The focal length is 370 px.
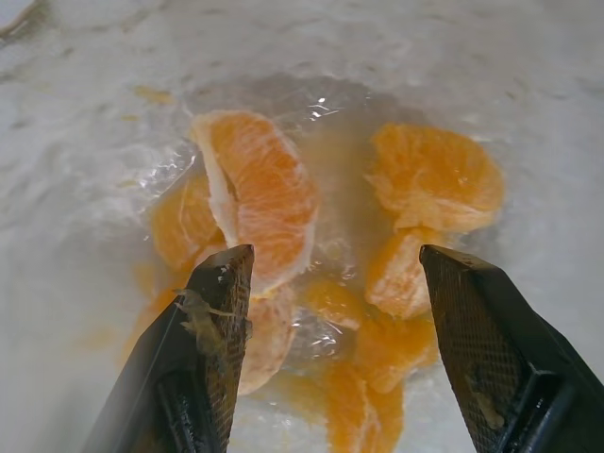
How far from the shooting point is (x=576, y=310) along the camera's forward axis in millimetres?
124

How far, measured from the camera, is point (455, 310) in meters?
0.084

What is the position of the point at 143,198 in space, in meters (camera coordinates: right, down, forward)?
(-0.051, -0.010, 0.123)

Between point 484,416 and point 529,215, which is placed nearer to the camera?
point 484,416

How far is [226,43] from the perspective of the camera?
0.106m

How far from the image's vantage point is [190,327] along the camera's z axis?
0.221 ft

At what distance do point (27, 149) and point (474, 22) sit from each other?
138 millimetres

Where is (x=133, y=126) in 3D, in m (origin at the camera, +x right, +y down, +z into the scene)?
(-0.051, -0.032, 0.113)

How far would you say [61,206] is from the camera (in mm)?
117

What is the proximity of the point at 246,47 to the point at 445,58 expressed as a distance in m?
0.058

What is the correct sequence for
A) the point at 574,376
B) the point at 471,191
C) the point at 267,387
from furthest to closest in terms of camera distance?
the point at 267,387 > the point at 471,191 > the point at 574,376

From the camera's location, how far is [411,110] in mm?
110

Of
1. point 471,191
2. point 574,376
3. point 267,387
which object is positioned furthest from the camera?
point 267,387

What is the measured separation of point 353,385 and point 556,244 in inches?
3.31

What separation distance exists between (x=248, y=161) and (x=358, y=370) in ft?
0.278

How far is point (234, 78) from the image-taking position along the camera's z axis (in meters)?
0.108

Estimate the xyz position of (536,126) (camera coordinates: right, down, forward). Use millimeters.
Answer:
(72, -31, 110)

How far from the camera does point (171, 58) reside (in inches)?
4.20

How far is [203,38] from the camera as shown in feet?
0.346

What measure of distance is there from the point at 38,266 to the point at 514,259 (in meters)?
0.156

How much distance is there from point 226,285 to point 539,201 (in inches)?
3.97

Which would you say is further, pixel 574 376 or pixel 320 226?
pixel 320 226

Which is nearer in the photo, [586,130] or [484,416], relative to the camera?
[484,416]
